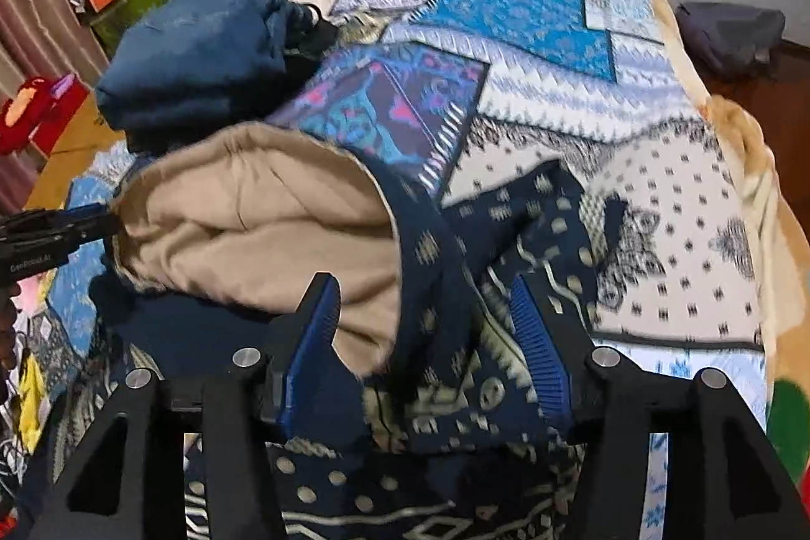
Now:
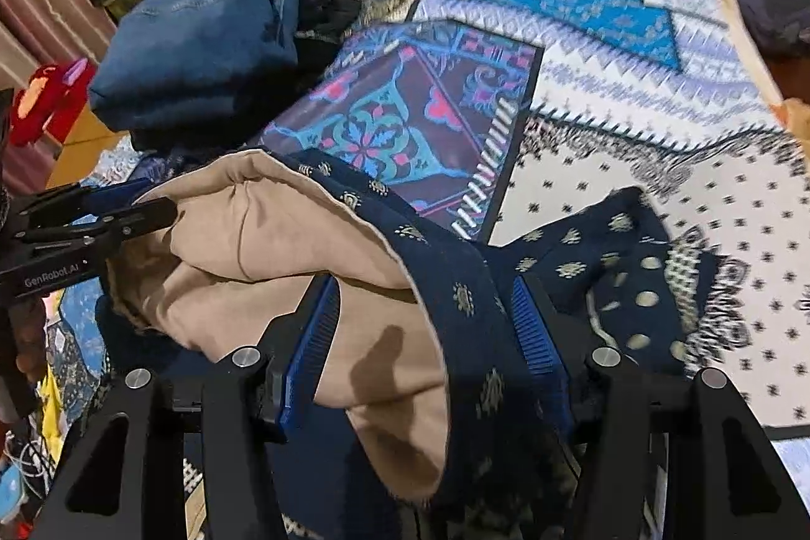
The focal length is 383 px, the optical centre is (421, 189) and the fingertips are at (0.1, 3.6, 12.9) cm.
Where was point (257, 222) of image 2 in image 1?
[253, 182]
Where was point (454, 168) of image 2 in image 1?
[412, 156]
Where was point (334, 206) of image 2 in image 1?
[329, 158]
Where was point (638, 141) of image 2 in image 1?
[570, 135]
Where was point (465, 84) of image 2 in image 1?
[423, 92]
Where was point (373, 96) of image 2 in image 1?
[347, 101]
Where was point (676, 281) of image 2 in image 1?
[588, 221]
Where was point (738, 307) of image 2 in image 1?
[652, 246]
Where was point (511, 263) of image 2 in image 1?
[457, 214]
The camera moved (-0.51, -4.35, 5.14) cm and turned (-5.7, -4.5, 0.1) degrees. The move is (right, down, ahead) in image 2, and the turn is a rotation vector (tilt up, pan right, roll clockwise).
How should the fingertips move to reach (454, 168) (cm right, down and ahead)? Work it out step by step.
Same point in image 1: (412, 156)
Lens distortion: small
With the camera's turn undone = (412, 156) rotated by (5.7, 4.5, -0.1) degrees = (442, 117)
Shift in y = 117 − 168 = -51 px
Pixels from centre = 117 − 189 = -72 px
Depth = (focal length × move down − pixels from centre × move ahead) ÷ shift = (383 × (-4.35) − (-72) × 5.14) ÷ (-51) = (-1666.05 − (-370.08)) ÷ (-51) = -1295.97 ÷ (-51) = 25.4 cm
Right of the camera = (x − centre x) × depth ÷ focal length = (454 − 421) × 25.4 ÷ 383 = 2.2 cm
Down from the camera = (y − centre y) × depth ÷ focal length = (168 − 189) × 25.4 ÷ 383 = -1.4 cm
From the fingertips = (right, down, depth) − fingertips = (2.2, -1.4, 25.4) − (0.1, 3.6, 12.9) = (2.1, -5.0, 12.5) cm
Between the fingers? no
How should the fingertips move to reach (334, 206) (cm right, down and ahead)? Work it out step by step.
Same point in image 1: (329, 158)
Lens distortion: small
With the camera's turn undone = (329, 158) rotated by (5.7, 4.5, -0.1) degrees = (359, 120)
Shift in y = 120 − 206 = -86 px
Pixels from centre = 120 − 189 = -69 px
Depth = (focal length × move down − pixels from centre × move ahead) ÷ shift = (383 × (-4.35) − (-69) × 5.14) ÷ (-86) = (-1666.05 − (-354.66)) ÷ (-86) = -1311.39 ÷ (-86) = 15.2 cm
Right of the camera = (x − centre x) × depth ÷ focal length = (334 − 421) × 15.2 ÷ 383 = -3.5 cm
Down from the camera = (y − centre y) × depth ÷ focal length = (206 − 189) × 15.2 ÷ 383 = 0.7 cm
From the fingertips = (right, down, depth) − fingertips = (-3.5, 0.7, 15.2) − (0.1, 3.6, 12.9) = (-3.6, -2.9, 2.3) cm
Between the fingers? no
